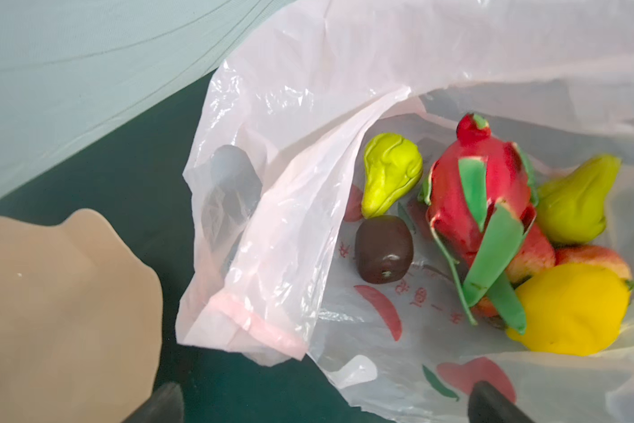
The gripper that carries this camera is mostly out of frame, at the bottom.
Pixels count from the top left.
- Along the approach direction, how far must the gripper still advance to reach the brown fruit at (385,243) (millimetres)? Answer in JSON.
- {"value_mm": 183}
- Tell me the distance from the viewpoint to the yellow lemon at (573,299). Report lengths in millimetres. Answer in JSON.
- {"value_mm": 219}
- Is the peach scalloped bowl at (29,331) on the gripper's right or left side? Answer in JSON.
- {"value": "left"}
- How far ahead of your fingertips is the peach scalloped bowl, counting only the way the gripper faces (millimetres)? Answer in JSON.
- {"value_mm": 157}
